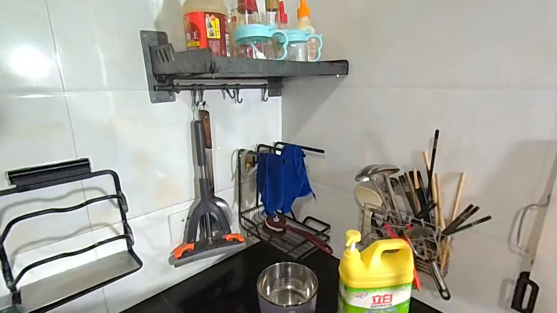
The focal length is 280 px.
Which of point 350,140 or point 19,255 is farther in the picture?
point 350,140

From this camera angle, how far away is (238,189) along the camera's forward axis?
2.857 ft

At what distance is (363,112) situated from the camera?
0.730 metres

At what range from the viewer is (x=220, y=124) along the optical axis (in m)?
0.784

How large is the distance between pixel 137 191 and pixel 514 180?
0.796 m

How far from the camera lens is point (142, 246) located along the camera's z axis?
697 millimetres

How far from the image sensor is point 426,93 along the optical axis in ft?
1.956

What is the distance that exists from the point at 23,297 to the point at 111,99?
401 millimetres

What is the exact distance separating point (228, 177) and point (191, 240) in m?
0.204

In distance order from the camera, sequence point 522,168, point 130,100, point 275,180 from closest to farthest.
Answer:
point 522,168 < point 130,100 < point 275,180

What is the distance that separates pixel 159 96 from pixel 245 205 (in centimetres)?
42.9

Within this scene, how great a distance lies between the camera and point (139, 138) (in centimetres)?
64.5

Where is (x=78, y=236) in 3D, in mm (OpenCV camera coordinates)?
(-429, 171, 591)

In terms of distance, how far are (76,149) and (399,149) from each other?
71.4 cm

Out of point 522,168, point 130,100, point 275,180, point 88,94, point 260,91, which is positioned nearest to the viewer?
point 522,168

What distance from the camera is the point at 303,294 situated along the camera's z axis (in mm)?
683

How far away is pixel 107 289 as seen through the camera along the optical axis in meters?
0.654

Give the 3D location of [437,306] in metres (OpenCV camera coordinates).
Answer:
(0.384, 0.363, 0.664)

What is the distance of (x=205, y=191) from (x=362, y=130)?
0.455m

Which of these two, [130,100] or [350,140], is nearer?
[130,100]

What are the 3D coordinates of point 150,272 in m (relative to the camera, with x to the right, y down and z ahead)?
(-0.336, 0.306, 0.726)

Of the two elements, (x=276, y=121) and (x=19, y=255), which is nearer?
(x=19, y=255)

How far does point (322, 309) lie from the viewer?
95.1 cm
